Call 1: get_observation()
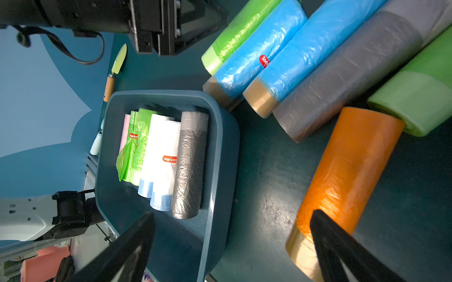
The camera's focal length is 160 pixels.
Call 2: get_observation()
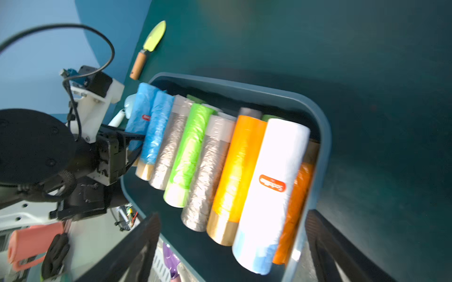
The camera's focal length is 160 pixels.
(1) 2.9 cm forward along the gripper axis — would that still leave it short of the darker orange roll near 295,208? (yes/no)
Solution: Yes.
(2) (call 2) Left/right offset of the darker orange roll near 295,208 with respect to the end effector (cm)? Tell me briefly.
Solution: 7 cm right, more or less.
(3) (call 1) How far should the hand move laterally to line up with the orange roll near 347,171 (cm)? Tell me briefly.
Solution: Roughly 10 cm right.
